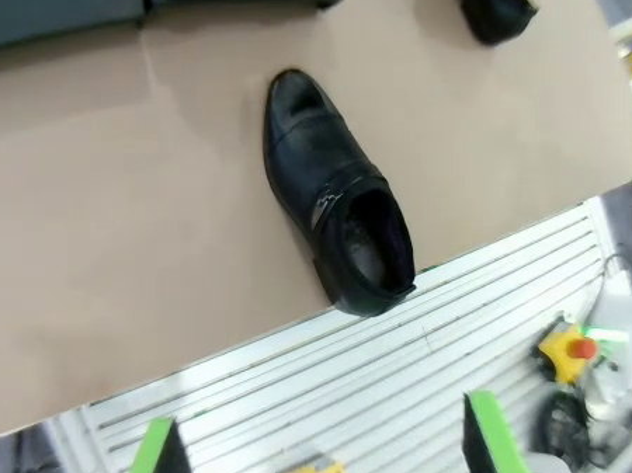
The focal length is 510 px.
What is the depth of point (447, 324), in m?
0.767
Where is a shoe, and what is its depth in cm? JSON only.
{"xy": [334, 197], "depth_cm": 46.4}
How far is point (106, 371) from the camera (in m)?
0.444
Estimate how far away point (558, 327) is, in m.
0.830
